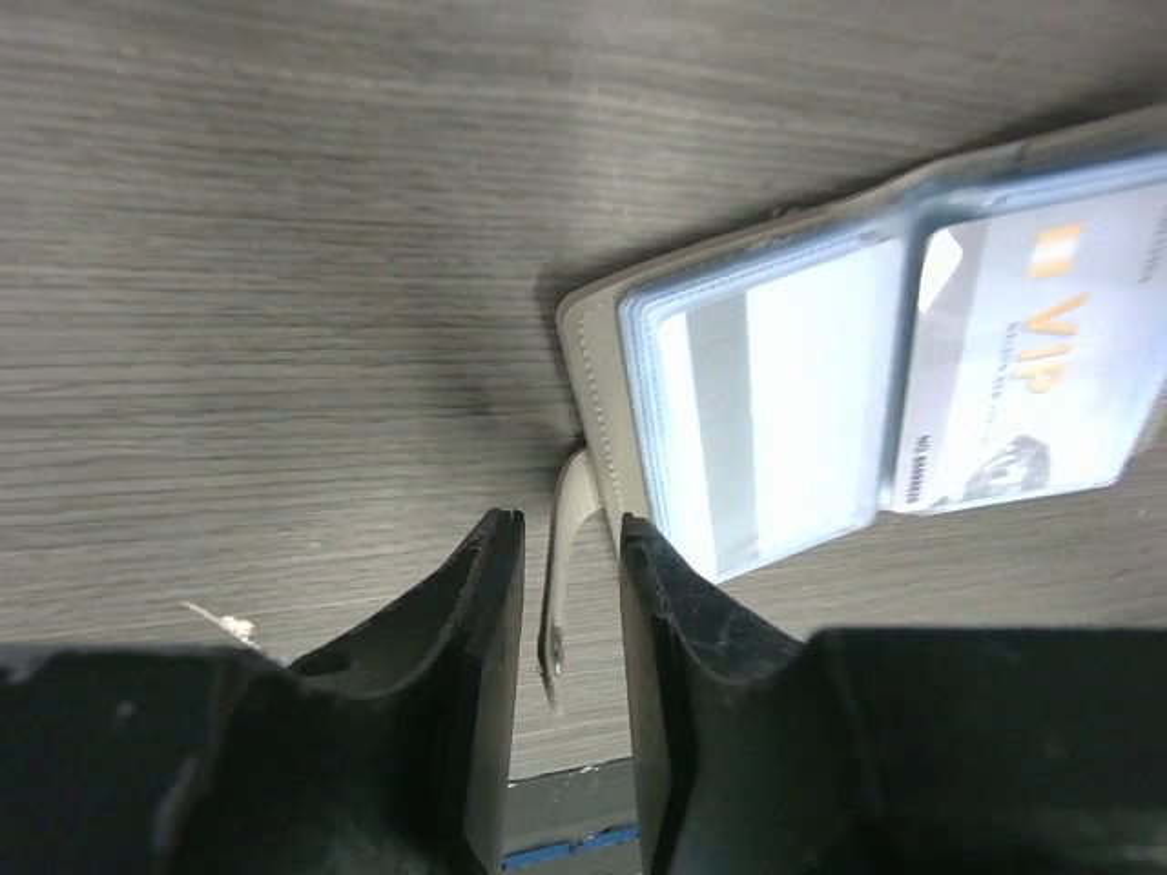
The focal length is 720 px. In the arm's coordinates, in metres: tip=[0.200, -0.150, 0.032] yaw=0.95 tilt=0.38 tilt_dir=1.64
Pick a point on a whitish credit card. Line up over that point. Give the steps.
Whitish credit card: pixel (1040, 347)
Going straight down, the gripper lands at: (542, 469)
Error right in the image ≈ 0.111 m
Error up in the image ≈ 0.025 m
Image right, in the arm's axes = (cos(yaw), sin(yaw)) = (cos(0.95), sin(0.95)) = (0.582, 0.813)
Image up, in the arm's axes = (-sin(yaw), cos(yaw)) = (-0.813, 0.582)
Move = error right * image right + error up * image up = 0.111 * (0.582, 0.813) + 0.025 * (-0.813, 0.582) = (0.044, 0.105) m
New position = tip + move = (0.200, -0.150) + (0.044, 0.105) = (0.244, -0.045) m
Length of the move = sqrt(0.044^2 + 0.105^2) = 0.114 m
Lined up to begin with (within 0.02 m)? 0.114 >= 0.02, so no
